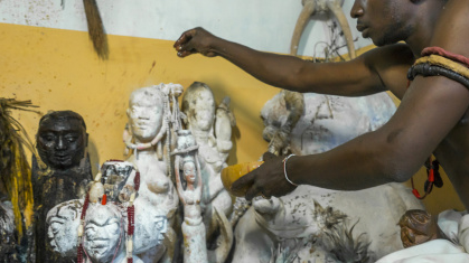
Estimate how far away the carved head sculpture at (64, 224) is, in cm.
220.9
